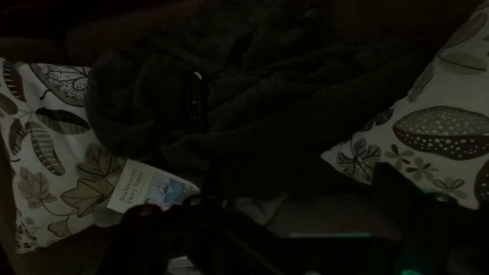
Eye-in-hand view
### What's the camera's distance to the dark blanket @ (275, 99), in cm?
The camera is 61.3 cm from the dark blanket @ (275, 99).

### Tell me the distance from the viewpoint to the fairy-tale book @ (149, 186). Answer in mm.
The depth is 659 mm.

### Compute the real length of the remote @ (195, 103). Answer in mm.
I make the remote @ (195, 103) about 149 mm.

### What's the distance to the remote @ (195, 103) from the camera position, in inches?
Somewhere near 26.7 in.

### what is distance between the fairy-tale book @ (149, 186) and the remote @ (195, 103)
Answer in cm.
Roughly 22.5 cm in a straight line.

